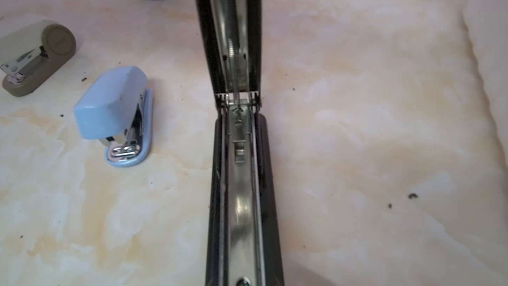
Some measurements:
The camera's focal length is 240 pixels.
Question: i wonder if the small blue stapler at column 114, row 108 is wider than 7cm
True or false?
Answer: False.

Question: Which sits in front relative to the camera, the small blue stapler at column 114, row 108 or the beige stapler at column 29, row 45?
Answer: small blue stapler

